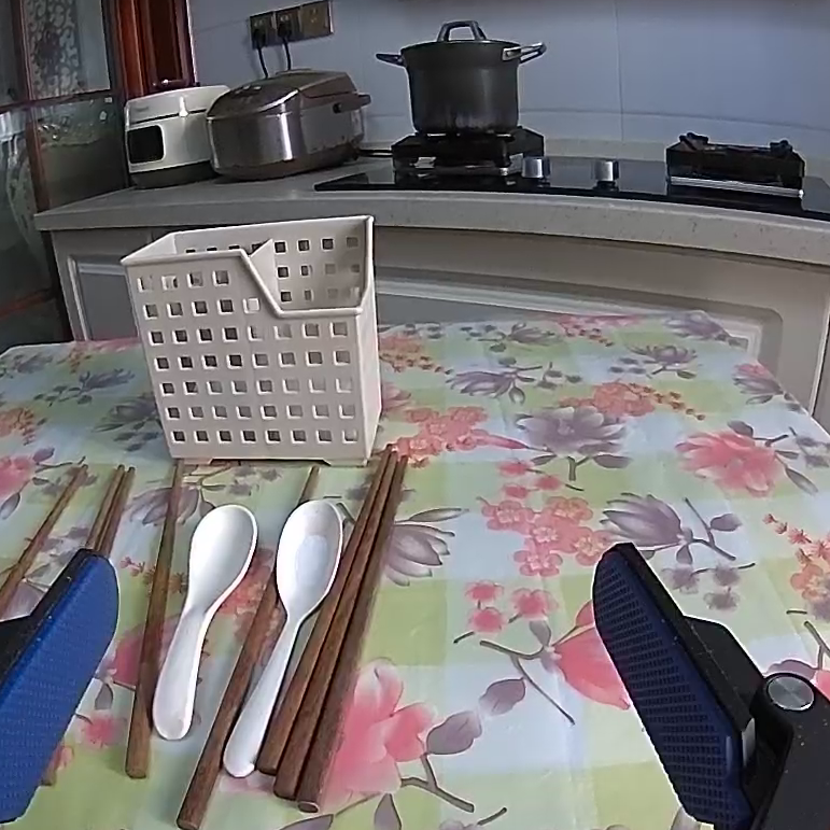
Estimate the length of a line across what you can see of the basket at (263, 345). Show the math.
Physical size ≈ 16.4 cm
Edges: (247, 225), (257, 459)
Apparent size = √((257 - 247)² + (459 - 225)²) = 234 px
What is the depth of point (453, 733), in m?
0.238
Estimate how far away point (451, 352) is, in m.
0.600
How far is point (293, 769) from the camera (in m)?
0.223
